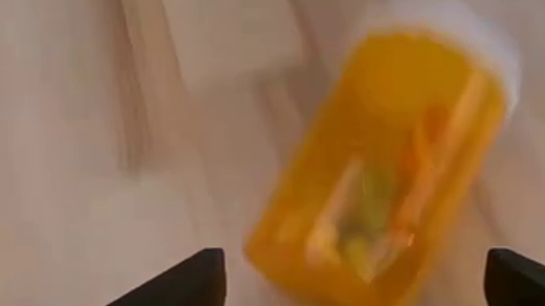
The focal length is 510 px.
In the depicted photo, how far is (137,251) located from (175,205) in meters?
0.02

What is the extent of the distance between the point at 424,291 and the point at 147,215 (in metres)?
0.08

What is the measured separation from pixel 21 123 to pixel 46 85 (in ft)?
0.05

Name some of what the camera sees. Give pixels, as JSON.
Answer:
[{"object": "vial", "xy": [388, 177]}]

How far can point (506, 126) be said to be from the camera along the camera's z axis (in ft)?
0.51

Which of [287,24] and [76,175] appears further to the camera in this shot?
[287,24]

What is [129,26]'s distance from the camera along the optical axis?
18.8 centimetres

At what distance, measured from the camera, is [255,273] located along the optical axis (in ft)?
0.45

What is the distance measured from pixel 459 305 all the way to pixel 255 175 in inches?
2.65

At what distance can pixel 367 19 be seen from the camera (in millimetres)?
182

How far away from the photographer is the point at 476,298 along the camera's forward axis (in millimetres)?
128

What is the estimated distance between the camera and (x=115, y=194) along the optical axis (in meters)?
0.15

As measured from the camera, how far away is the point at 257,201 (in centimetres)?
14.8

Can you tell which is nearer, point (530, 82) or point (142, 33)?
point (530, 82)

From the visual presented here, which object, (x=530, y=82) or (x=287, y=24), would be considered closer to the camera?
(x=530, y=82)

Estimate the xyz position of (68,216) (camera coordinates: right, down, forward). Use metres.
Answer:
(-0.058, 0.018, 0.150)

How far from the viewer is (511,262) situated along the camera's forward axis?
92mm

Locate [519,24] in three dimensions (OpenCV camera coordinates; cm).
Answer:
(8.8, -4.6, 17.6)
